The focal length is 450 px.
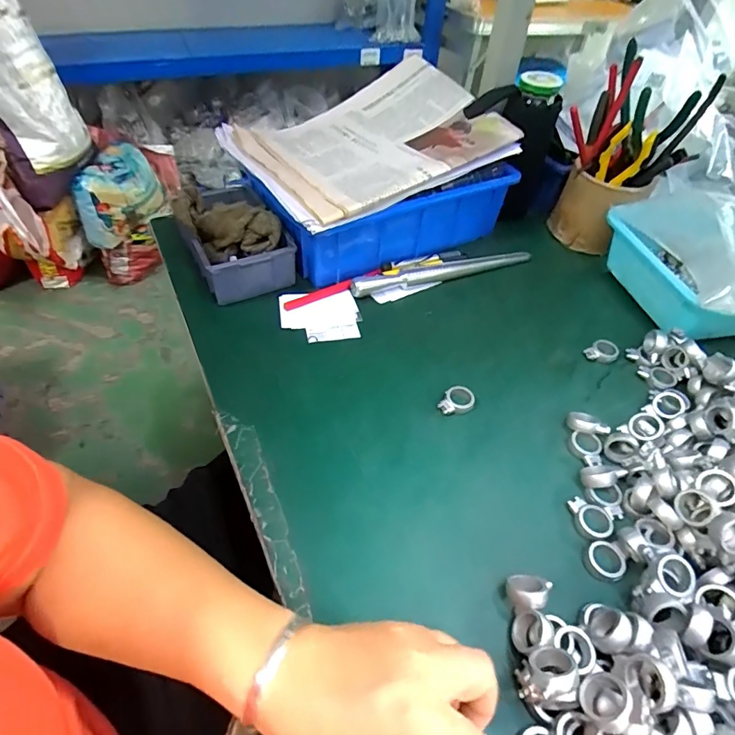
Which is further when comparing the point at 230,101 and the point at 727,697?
the point at 230,101

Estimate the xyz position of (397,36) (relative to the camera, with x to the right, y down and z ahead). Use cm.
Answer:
(10.4, -113.8, 155.1)

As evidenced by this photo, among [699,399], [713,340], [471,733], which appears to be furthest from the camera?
[713,340]

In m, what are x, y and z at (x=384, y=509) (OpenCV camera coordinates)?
(0.013, 0.109, 0.346)

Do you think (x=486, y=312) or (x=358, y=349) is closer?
(x=358, y=349)

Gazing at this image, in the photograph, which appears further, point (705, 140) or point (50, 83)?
point (50, 83)

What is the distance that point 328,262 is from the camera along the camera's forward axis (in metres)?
0.497

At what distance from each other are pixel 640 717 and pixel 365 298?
0.399 meters

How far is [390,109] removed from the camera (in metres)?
0.559

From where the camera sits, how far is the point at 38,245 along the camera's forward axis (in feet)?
4.878

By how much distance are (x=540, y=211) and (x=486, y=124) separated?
15.8 cm

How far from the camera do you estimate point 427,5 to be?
58.77 inches

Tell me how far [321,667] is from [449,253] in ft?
1.493

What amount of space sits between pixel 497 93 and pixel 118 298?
1556 mm

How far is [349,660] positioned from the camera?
0.751ft

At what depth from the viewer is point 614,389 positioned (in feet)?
1.453

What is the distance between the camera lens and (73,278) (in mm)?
1722

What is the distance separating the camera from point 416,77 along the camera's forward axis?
21.97 inches

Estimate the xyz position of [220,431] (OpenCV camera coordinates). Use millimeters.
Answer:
(-124, 54, 383)

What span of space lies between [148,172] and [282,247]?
1.719 m

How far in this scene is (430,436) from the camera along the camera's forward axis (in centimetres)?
38.7

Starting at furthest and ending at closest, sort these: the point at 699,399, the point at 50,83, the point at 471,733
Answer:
1. the point at 50,83
2. the point at 699,399
3. the point at 471,733

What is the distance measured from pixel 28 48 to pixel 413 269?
7.011 feet
